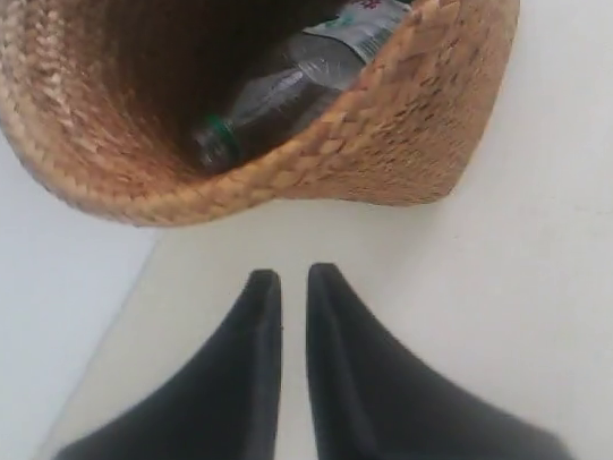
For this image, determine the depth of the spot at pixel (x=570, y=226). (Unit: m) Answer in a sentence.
The distance between the lens and the spot at pixel (x=570, y=226) is 0.352 meters.

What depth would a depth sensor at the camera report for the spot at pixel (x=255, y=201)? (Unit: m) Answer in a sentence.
The camera is separated from the spot at pixel (x=255, y=201) by 0.197 meters.

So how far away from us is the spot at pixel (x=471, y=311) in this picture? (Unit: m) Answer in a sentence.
The camera is separated from the spot at pixel (x=471, y=311) by 0.371 meters.

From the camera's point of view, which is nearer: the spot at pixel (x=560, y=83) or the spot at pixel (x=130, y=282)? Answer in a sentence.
When the spot at pixel (x=560, y=83) and the spot at pixel (x=130, y=282) are compared by distance to the camera, the closer is the spot at pixel (x=560, y=83).

